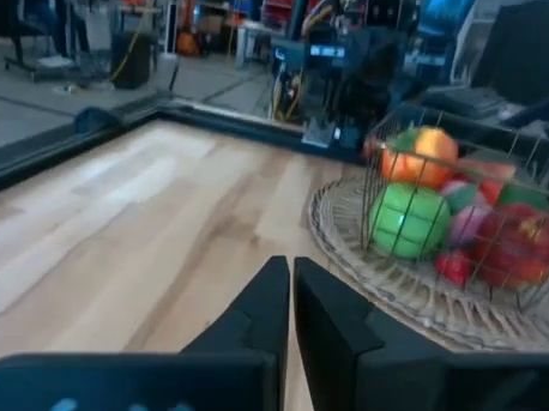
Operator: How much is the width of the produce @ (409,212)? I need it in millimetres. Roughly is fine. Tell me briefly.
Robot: Something like 76 mm.
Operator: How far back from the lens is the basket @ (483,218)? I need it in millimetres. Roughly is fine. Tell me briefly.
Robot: It's 361 mm away.
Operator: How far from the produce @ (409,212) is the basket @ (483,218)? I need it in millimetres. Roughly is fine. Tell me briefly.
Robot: About 66 mm.
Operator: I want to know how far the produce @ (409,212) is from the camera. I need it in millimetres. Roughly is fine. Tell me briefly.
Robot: Roughly 378 mm from the viewpoint.
